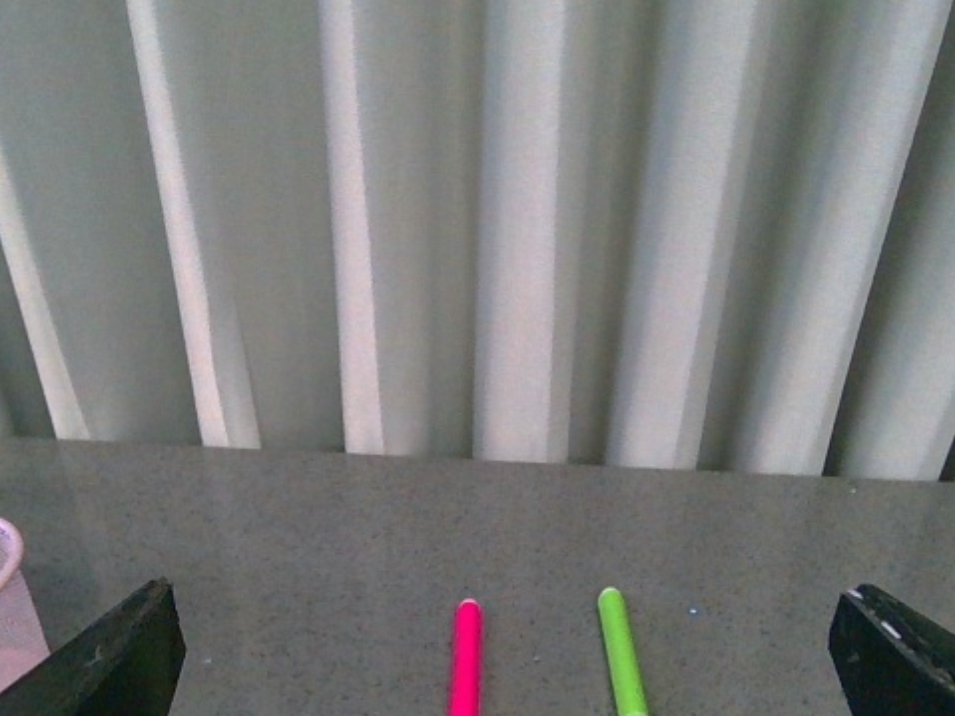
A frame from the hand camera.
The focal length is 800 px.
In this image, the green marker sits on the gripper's right.
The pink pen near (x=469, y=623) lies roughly 0.381 m from the fingertips.
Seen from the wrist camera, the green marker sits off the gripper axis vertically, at 0.264 m down.
